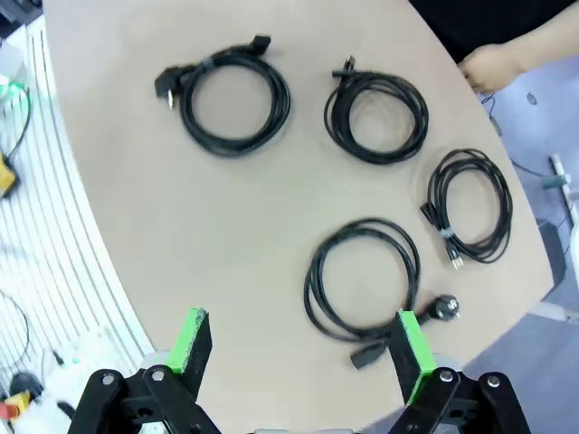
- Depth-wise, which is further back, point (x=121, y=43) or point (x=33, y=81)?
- It would be point (x=33, y=81).
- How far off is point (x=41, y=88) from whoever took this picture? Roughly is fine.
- Close to 54cm.
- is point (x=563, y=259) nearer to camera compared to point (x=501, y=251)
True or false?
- False.
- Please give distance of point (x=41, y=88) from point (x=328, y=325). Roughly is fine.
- Straight line: 78cm.
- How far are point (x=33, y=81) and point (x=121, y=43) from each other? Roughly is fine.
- Close to 37cm.
